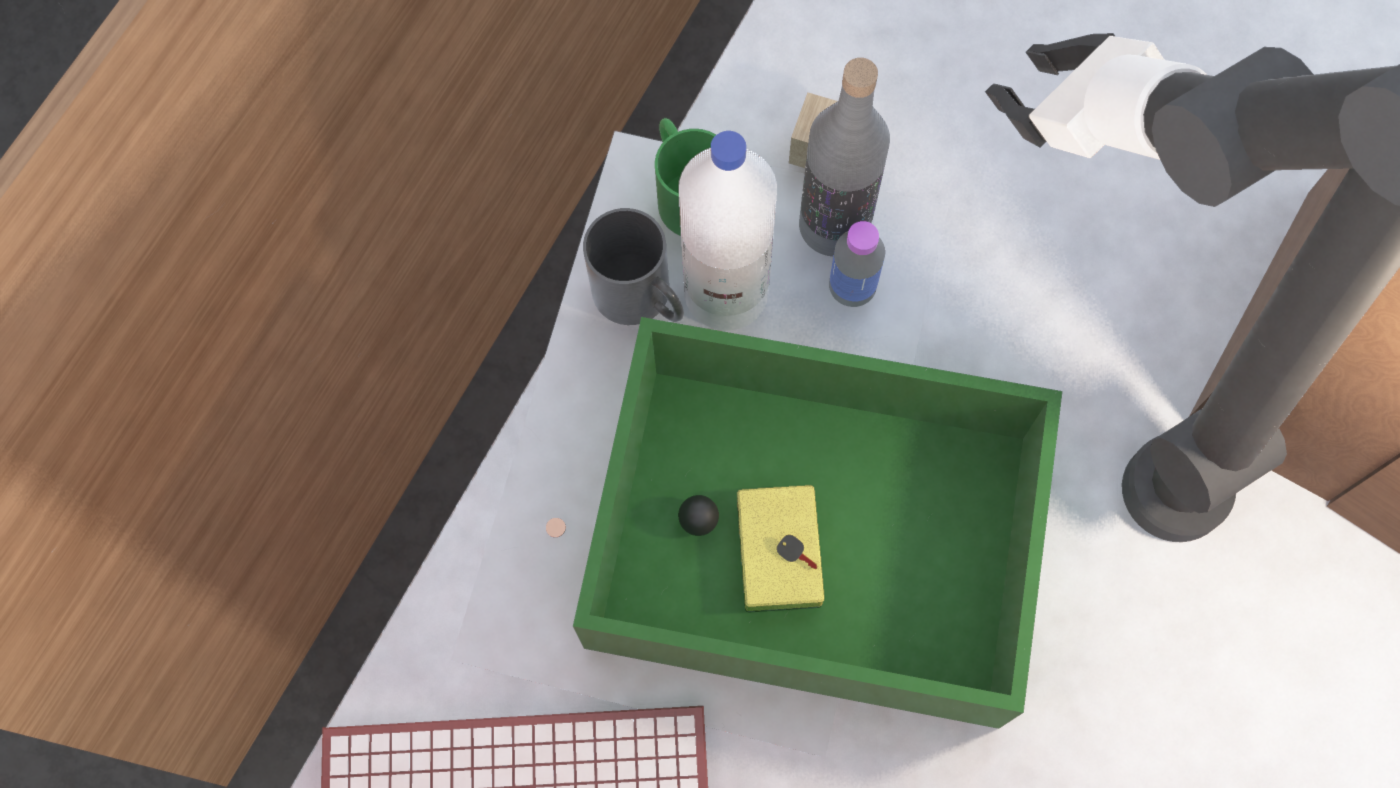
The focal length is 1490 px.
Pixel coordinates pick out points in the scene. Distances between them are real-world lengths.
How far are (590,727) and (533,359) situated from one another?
42.64 inches

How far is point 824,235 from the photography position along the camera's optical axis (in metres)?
1.52

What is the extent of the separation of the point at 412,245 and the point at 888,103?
65.5 centimetres

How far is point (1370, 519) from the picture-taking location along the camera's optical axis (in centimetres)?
143.3

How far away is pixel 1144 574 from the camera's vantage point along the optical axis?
4.758 feet

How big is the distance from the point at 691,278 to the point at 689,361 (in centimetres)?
8.2

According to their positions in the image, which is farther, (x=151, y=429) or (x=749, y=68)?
(x=749, y=68)

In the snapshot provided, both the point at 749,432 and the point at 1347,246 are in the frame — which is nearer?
the point at 1347,246

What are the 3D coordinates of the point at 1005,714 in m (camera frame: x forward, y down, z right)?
(1.317, 0.283, 0.270)

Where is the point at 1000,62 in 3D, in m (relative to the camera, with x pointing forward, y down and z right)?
(1.639, -0.365, 0.330)

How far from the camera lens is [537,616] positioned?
144.2cm

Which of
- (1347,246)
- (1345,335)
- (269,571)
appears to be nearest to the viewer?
(1347,246)

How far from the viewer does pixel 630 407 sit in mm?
1384

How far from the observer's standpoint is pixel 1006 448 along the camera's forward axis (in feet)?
4.89

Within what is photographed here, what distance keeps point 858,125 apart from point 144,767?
4.934 ft

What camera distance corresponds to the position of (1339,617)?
1434 mm

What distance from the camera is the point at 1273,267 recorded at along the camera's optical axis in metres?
1.51

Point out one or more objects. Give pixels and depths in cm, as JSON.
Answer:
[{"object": "mug", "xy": [628, 258], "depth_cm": 156.1}, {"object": "bottle", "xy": [844, 161], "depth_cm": 137.8}]
